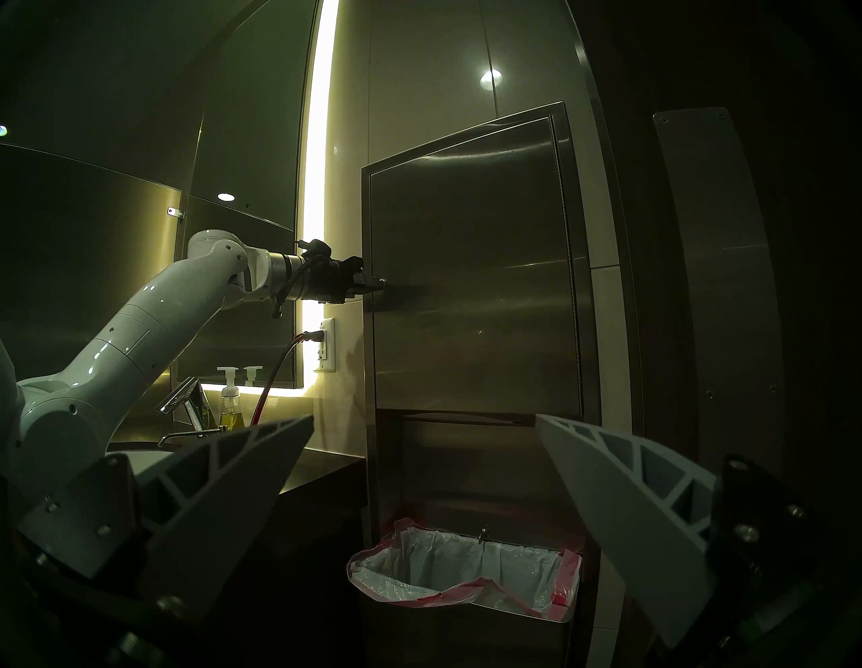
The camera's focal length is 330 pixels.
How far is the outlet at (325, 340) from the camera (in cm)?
72.7
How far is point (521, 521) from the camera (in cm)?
58.0
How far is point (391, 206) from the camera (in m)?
0.665
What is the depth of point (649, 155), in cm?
24.5
